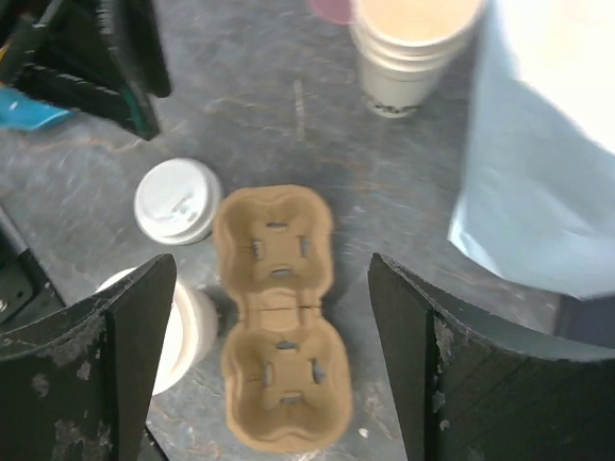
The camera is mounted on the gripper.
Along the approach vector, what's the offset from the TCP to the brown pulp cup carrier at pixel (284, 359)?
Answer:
Close to 2.3 in.
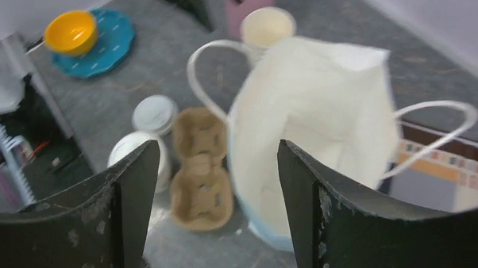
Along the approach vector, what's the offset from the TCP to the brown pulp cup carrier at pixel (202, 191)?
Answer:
Close to 6.4 in.
